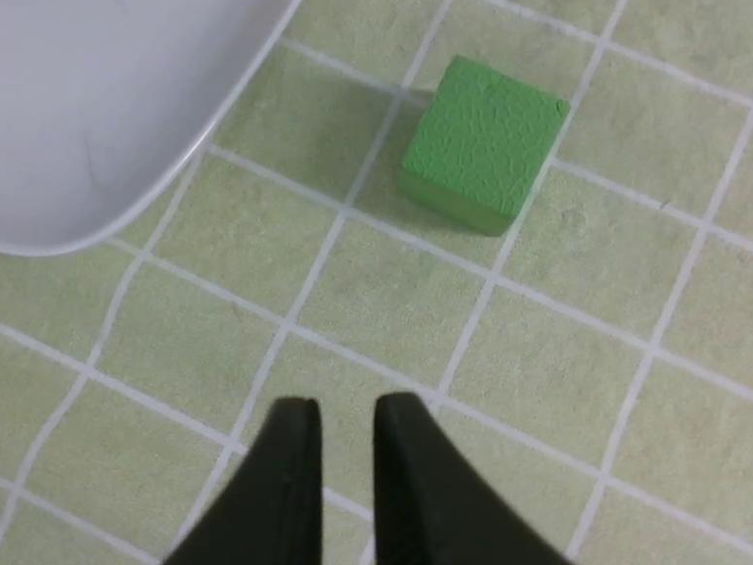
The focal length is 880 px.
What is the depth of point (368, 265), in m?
0.268
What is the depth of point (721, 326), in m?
0.258
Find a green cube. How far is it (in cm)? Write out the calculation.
Location: (476, 155)
Edge pixels: (446, 214), (513, 79)
Apparent span = √((513 - 446)² + (214 - 79)²) = 151 px
Actual span ≈ 4.2 cm
Depth = focal length × actual span / apparent span = 880 × 4.2 / 151 = 24.5 cm
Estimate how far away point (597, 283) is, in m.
0.263
